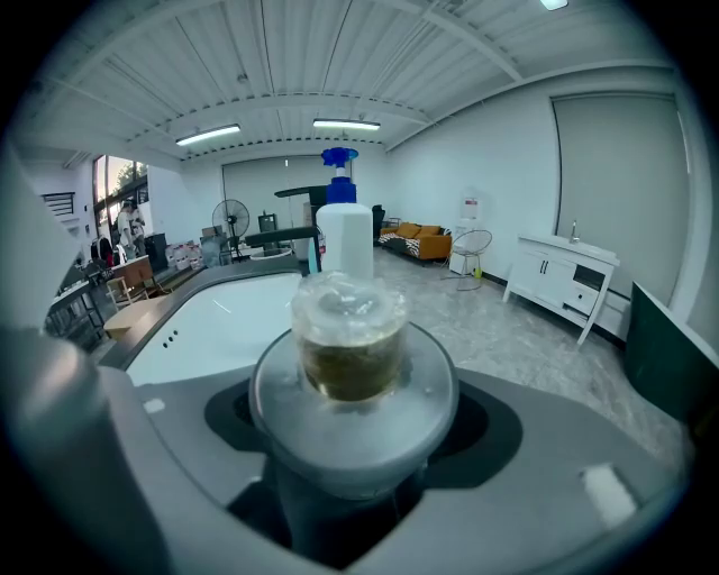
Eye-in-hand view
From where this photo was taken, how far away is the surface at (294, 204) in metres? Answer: approx. 4.31 m
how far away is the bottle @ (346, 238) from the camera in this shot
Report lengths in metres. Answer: approx. 0.14 m
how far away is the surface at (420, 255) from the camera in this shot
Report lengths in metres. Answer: approx. 2.82 m
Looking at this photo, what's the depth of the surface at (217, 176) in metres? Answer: approx. 3.28 m
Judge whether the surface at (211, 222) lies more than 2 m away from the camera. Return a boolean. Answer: true
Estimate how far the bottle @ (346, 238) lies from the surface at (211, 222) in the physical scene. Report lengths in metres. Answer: approx. 5.58 m
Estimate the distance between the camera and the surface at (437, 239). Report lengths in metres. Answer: approx. 2.81 m
